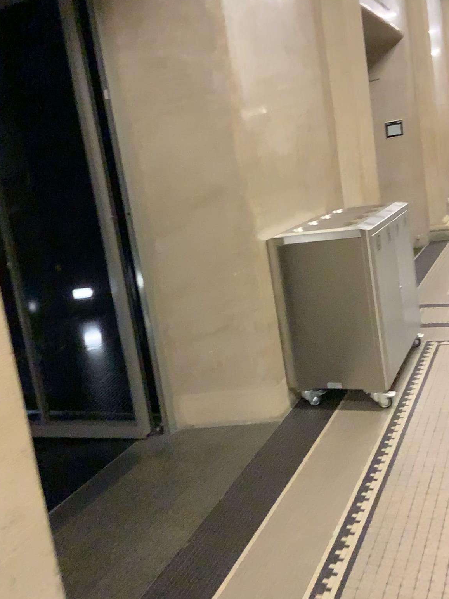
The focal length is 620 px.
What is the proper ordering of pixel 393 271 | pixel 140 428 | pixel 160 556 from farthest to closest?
pixel 393 271 → pixel 140 428 → pixel 160 556

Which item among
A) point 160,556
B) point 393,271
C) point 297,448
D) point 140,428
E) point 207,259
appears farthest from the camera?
point 393,271

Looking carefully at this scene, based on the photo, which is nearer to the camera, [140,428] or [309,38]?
[140,428]

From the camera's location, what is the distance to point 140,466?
3210mm

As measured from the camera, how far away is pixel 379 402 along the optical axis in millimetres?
3498

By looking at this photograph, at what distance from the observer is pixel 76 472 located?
323 centimetres

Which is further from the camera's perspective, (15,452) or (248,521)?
(248,521)

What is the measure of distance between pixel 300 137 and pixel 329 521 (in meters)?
2.55

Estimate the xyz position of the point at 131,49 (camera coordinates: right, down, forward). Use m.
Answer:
(-0.48, -1.29, 3.15)

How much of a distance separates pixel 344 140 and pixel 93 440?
2.89 meters

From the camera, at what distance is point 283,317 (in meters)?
3.47

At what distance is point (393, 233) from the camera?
3.95m

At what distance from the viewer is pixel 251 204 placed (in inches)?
134

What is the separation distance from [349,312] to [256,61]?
154 cm

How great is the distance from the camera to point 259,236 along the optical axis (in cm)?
348

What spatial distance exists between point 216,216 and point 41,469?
5.24 feet

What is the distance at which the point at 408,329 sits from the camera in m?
4.31

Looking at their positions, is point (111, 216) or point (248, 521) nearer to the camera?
point (248, 521)

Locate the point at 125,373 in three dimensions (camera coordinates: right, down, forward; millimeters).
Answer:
(-554, 413, 3515)

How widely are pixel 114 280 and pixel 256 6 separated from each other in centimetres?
183

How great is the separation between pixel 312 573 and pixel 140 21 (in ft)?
8.69

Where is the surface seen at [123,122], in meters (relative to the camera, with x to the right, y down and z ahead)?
(-0.54, -0.94, 3.24)

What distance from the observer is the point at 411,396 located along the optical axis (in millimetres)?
3530
